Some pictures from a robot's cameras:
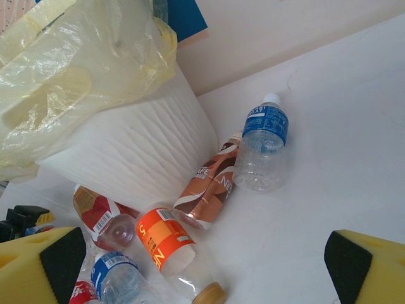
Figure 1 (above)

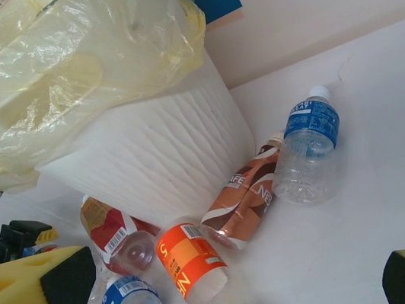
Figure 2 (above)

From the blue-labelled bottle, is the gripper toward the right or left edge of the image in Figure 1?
Left.

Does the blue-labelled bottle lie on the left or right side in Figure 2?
Right.

